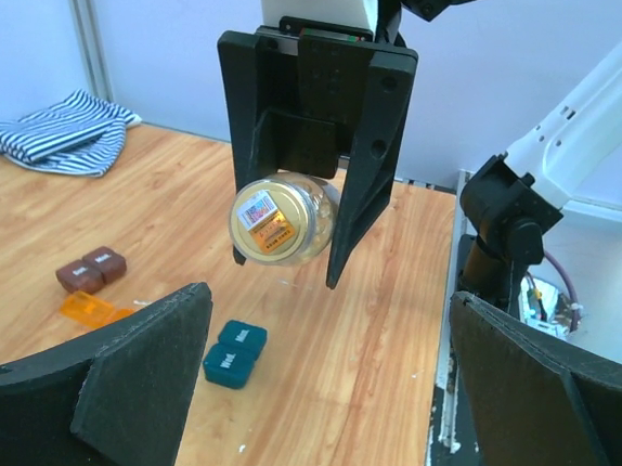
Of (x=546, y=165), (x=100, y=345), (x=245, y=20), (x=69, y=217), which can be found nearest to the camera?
(x=100, y=345)

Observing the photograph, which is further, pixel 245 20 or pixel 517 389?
pixel 245 20

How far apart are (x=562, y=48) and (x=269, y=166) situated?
1.819 ft

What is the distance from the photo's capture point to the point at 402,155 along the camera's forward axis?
0.754m

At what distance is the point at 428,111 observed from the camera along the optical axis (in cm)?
70.2

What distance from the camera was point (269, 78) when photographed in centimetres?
23.6

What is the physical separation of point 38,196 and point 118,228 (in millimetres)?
139

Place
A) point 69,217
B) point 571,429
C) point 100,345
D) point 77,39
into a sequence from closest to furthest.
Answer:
point 571,429
point 100,345
point 69,217
point 77,39

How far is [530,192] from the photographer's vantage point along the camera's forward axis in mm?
370

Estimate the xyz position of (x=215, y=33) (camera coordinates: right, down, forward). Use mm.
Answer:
(-167, -349, 749)

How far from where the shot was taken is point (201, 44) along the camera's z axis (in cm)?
76.9

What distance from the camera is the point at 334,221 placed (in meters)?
0.227

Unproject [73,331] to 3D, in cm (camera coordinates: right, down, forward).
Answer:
(-22.2, 9.2, 39.9)

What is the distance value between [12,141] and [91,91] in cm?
29.3

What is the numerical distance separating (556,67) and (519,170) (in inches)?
13.24

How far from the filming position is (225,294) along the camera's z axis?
0.454 metres

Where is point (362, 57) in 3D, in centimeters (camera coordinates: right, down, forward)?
(2.6, -8.7, 21.1)

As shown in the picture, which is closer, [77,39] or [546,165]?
[546,165]

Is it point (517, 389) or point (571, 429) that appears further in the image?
point (517, 389)

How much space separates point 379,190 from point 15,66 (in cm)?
73.9

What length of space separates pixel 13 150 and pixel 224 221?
33.8 centimetres

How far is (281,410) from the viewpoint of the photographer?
34.9cm

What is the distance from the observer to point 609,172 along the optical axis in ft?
2.137
